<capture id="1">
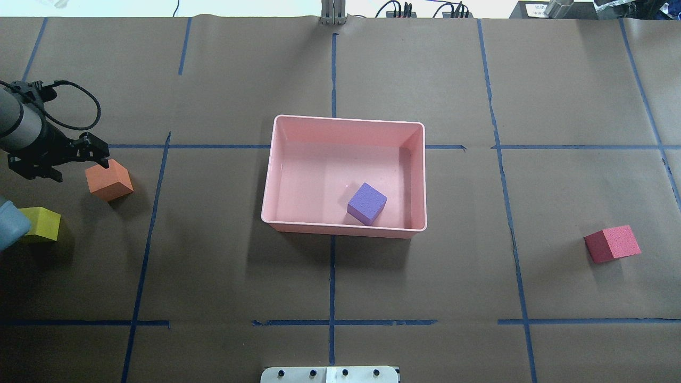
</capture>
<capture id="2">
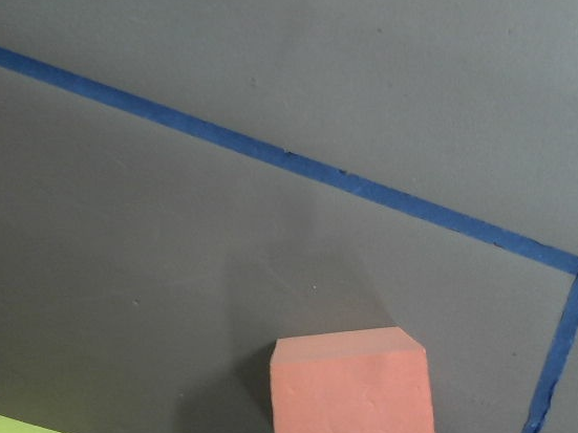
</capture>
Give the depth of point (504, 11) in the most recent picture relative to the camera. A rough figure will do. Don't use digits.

twenty-six centimetres

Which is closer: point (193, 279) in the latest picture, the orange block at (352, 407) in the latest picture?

the orange block at (352, 407) in the latest picture

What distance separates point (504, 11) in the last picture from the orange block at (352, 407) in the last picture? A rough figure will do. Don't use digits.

twenty-one centimetres

